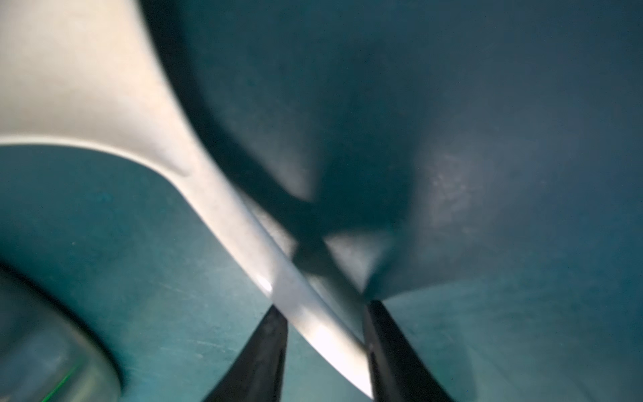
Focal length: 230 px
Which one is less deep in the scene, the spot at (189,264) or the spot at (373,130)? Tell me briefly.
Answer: The spot at (373,130), by the look of it.
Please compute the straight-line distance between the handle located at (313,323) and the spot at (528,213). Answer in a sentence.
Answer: That's roughly 80 mm.
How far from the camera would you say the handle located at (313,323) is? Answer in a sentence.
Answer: It's about 75 mm away.
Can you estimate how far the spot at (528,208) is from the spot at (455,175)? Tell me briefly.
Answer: Approximately 28 mm.
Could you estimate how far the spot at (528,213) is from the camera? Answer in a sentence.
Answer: It's about 75 mm away.
